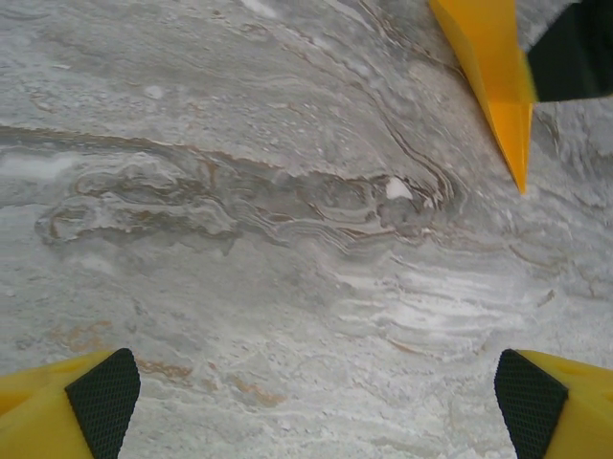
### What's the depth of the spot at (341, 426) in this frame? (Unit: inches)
The spot at (341, 426) has a depth from the camera of 8.5 in.

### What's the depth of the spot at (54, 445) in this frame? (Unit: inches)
The spot at (54, 445) has a depth from the camera of 2.6 in.

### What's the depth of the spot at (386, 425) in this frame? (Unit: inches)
The spot at (386, 425) has a depth from the camera of 8.8 in.

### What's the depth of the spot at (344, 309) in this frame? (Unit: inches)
The spot at (344, 309) has a depth from the camera of 9.4 in.

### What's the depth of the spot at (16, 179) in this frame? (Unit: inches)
The spot at (16, 179) has a depth from the camera of 7.9 in.

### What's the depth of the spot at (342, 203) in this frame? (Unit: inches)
The spot at (342, 203) has a depth from the camera of 10.3 in.

